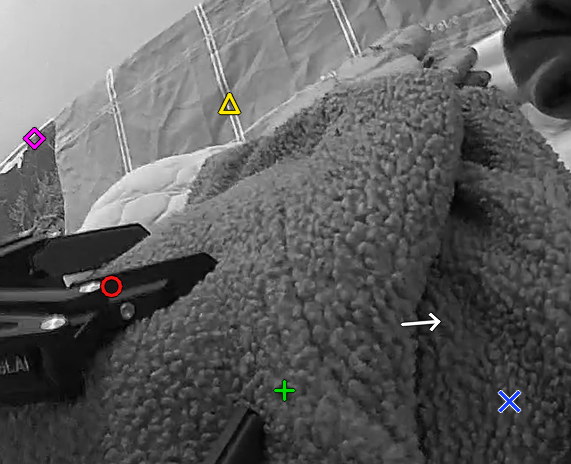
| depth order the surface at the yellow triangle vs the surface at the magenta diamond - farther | the surface at the magenta diamond |
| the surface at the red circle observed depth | 14.7 centimetres |
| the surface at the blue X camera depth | 10.8 centimetres |
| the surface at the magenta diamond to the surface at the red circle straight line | 151.1 centimetres |
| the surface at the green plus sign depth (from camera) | 10.8 centimetres |
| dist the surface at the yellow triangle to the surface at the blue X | 112.4 centimetres |
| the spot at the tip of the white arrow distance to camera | 12.6 centimetres |
